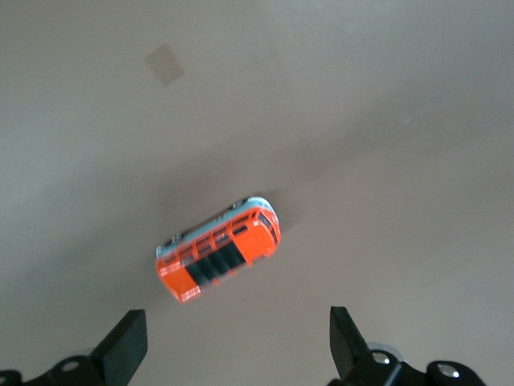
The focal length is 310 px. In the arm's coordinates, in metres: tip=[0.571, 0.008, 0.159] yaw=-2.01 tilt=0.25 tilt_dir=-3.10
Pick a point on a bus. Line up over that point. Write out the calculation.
Bus: pixel (202, 255)
Where the gripper would land: (231, 219)
Gap right in the image ≈ -0.028 m
Gap up in the image ≈ -0.025 m
Image right, in the arm's axes = (cos(yaw), sin(yaw)) = (cos(-2.01), sin(-2.01)) = (-0.425, -0.905)
Image up, in the arm's axes = (-sin(yaw), cos(yaw)) = (0.905, -0.425)
Move = gap right * image right + gap up * image up = -0.028 * (-0.425, -0.905) + (-0.025) * (0.905, -0.425) = (-0.011, 0.036) m
Goal = tip + move = (0.571, 0.008) + (-0.011, 0.036) = (0.560, 0.044) m
Length of the move = sqrt((-0.011)^2 + 0.036^2) = 0.038 m
Lined up before the move (within 0.02 m)? 0.038 >= 0.02, so no
